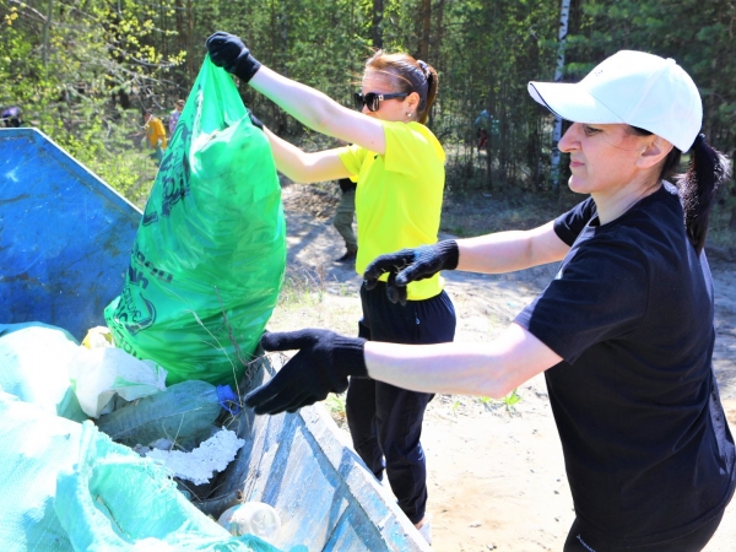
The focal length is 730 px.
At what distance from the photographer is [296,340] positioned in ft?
4.96

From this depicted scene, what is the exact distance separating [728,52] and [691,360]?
7787 millimetres

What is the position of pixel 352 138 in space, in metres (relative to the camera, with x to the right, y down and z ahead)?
(-0.05, -0.42, 2.23)

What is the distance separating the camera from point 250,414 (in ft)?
8.00

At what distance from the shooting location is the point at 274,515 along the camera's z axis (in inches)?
79.4

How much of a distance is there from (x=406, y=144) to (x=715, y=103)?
749cm

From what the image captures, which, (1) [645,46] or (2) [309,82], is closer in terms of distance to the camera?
(1) [645,46]

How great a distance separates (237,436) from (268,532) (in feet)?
1.66

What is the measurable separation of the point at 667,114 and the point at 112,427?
1955 millimetres

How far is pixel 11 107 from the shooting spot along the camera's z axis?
20.8 feet

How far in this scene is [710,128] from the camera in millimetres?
9015

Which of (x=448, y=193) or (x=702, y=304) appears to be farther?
(x=448, y=193)

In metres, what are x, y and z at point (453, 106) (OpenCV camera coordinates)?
(1.33, -2.66, 11.45)

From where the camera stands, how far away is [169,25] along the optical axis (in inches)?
599

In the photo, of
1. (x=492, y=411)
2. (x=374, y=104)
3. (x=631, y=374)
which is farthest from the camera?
(x=492, y=411)

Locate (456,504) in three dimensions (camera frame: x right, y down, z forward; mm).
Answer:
(386, 995, 3187)

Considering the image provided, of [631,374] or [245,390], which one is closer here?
[631,374]

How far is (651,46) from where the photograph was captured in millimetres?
8760

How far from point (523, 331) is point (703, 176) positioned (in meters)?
0.60

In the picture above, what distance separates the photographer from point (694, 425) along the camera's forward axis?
1.57 m

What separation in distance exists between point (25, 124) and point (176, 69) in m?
8.99

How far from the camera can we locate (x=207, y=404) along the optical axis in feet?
8.02

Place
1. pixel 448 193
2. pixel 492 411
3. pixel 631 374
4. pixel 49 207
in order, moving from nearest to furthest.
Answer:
1. pixel 631 374
2. pixel 49 207
3. pixel 492 411
4. pixel 448 193
